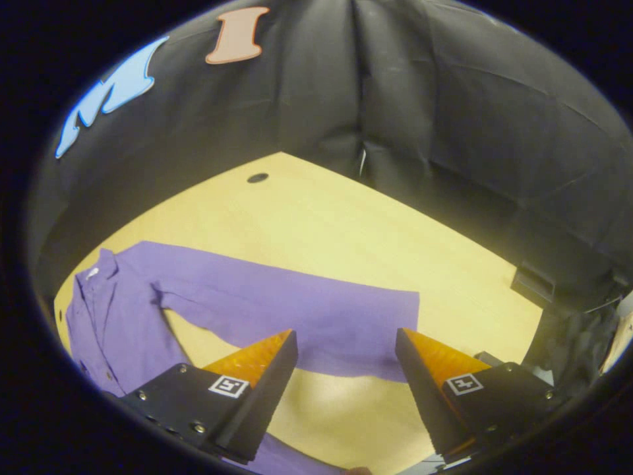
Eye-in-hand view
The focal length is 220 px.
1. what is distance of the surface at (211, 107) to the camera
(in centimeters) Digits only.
39.8
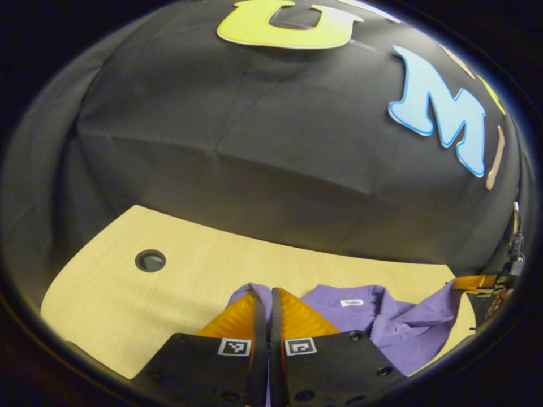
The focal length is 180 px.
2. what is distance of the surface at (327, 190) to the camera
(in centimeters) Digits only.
35.3
